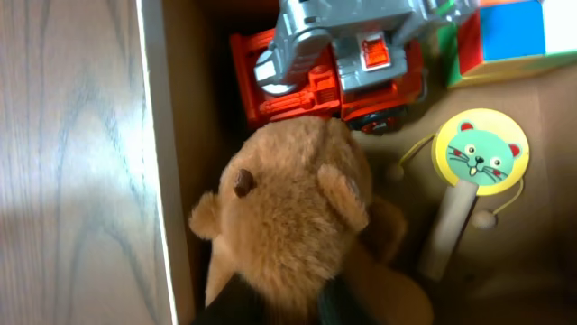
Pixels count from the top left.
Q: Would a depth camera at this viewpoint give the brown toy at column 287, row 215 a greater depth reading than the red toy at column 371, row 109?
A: no
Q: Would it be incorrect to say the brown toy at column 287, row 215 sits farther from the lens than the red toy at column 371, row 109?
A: yes
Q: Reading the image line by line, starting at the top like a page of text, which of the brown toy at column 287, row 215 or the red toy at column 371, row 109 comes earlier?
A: the red toy
